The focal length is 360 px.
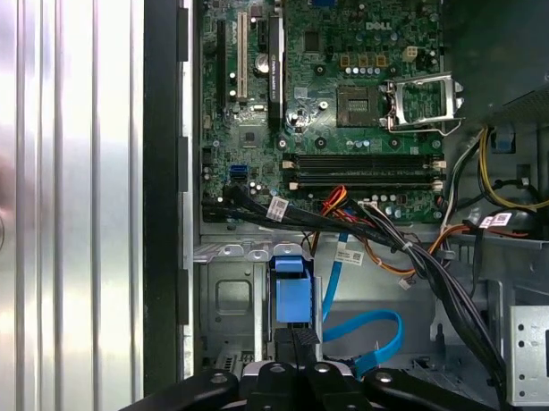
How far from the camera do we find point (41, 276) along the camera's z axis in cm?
36.8

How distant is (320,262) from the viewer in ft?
1.22

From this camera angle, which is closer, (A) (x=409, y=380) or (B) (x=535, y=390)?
(A) (x=409, y=380)

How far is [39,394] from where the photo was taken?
14.38 inches

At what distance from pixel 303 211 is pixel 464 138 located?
0.696ft

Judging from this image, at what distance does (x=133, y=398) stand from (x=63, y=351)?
0.293ft

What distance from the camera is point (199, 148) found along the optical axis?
1.164 ft

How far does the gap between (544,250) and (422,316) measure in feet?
0.56

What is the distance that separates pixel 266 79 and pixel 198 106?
0.240 ft

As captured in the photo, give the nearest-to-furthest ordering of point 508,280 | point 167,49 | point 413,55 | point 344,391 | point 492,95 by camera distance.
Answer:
1. point 344,391
2. point 167,49
3. point 508,280
4. point 492,95
5. point 413,55

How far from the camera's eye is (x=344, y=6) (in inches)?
14.37

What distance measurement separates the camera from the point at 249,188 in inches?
13.92

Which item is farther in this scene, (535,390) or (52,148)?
(52,148)

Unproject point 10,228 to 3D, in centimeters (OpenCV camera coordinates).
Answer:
(-27.9, 2.4, 36.8)

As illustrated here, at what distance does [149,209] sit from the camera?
197 mm

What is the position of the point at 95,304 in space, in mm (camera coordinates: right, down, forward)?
(-189, 104, 369)

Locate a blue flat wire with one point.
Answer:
(393, 342)

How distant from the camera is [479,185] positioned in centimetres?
34.6

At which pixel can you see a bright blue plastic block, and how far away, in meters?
(290, 298), 0.216 meters
